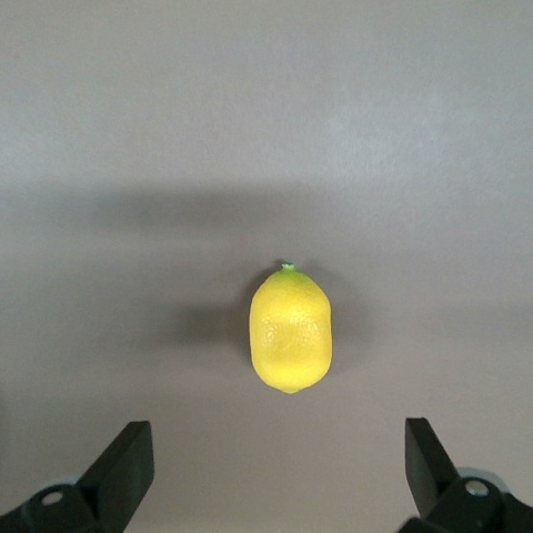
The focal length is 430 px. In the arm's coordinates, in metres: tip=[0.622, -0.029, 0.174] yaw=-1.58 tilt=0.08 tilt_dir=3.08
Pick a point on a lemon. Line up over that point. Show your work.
Lemon: at (289, 319)
Going straight down, the gripper lands at: (290, 325)
Gap right in the image ~ -0.001 m
Gap up in the image ~ 0.004 m
Image right, in the arm's axes = (cos(yaw), sin(yaw)) = (cos(-1.58), sin(-1.58)) = (-0.009, -1.000)
Image up, in the arm's axes = (-sin(yaw), cos(yaw)) = (1.000, -0.009)
Move = gap right * image right + gap up * image up = -0.001 * (-0.009, -1.000) + 0.004 * (1.000, -0.009) = (0.004, 0.001) m
New position = tip + move = (0.622, -0.029) + (0.004, 0.001) = (0.626, -0.028) m
Length of the move = sqrt(0.004**2 + 0.001**2) = 0.004 m
Lined up already (within 0.02 m)? 0.004 < 0.02, so yes
